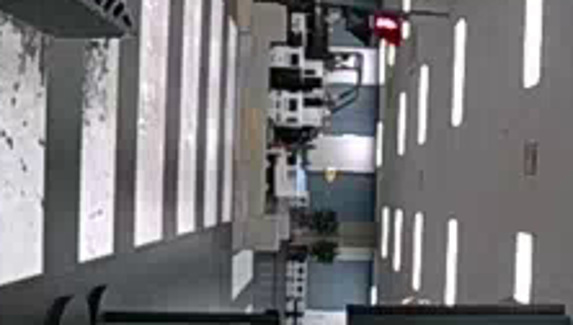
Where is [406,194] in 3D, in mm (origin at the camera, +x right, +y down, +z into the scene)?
(2085, 563, 9505)

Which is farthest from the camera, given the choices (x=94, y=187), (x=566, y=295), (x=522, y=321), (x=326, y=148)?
(x=326, y=148)

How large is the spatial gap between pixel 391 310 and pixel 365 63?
37.264 feet

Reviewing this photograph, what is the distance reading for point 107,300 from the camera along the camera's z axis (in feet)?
9.32

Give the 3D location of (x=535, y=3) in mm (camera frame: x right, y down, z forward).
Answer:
(1940, -1238, 4269)

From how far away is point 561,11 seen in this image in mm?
3821

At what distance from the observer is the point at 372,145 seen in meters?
12.71

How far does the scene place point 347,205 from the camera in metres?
12.67

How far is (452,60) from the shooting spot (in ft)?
22.65

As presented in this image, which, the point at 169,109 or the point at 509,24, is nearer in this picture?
the point at 169,109

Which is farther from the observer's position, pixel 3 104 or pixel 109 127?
pixel 109 127

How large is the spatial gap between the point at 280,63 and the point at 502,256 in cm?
544.5

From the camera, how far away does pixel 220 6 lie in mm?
5557

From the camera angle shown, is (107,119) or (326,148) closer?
(107,119)

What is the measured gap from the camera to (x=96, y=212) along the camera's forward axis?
272.6 cm

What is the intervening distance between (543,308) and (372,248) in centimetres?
1104.4

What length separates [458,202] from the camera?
6341mm

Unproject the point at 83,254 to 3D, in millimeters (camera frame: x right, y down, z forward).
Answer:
(-909, 421, 2602)

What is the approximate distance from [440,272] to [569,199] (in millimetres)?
3558

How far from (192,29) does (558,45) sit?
2696 millimetres

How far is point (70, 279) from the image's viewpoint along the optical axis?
2469 millimetres

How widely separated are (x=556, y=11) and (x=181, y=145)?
286.7 cm

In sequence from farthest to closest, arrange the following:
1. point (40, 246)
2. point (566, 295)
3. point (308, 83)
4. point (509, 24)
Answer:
point (308, 83), point (509, 24), point (566, 295), point (40, 246)
